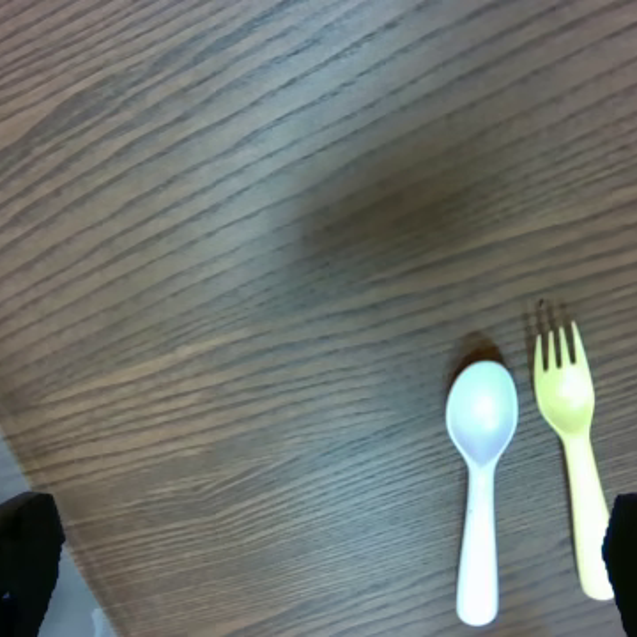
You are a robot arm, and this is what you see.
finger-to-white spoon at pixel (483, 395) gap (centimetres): 17.9
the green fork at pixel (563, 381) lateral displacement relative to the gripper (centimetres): right: 10.7
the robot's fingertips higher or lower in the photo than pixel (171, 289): lower
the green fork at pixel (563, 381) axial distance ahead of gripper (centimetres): 15.1
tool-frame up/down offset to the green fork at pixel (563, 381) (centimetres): down: 6.2
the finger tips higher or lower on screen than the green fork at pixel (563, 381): lower
